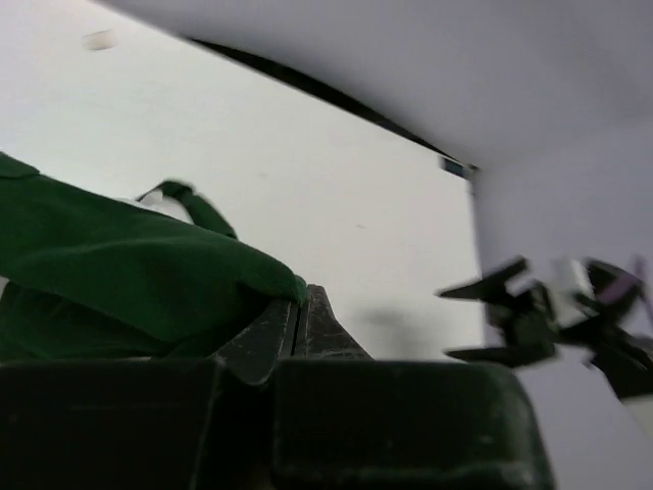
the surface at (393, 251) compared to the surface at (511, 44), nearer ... The surface at (511, 44).
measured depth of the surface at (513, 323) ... 51.7 centimeters.
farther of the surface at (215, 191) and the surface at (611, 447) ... The surface at (611, 447).
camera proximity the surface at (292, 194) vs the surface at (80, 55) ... The surface at (80, 55).
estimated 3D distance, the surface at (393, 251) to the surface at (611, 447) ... 57.5 centimeters.
